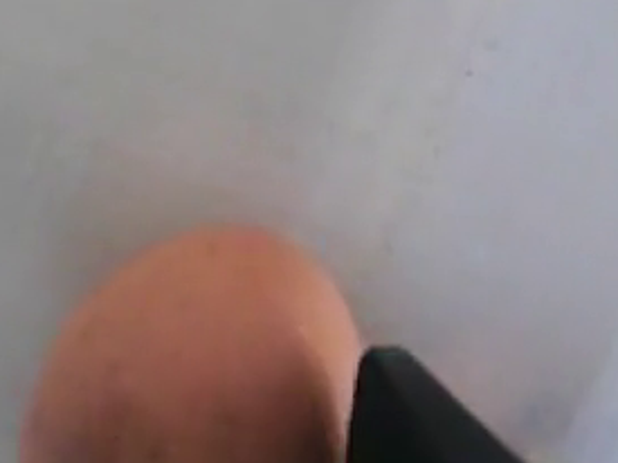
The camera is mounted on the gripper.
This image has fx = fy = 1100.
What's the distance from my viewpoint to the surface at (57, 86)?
approximately 5.9 in
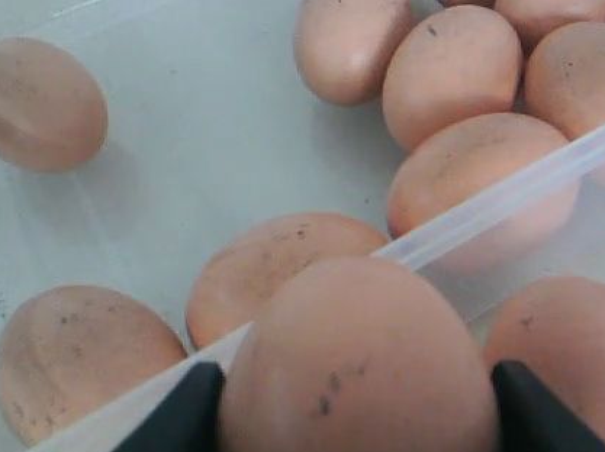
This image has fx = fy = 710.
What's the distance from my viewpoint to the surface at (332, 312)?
approximately 3.7 in
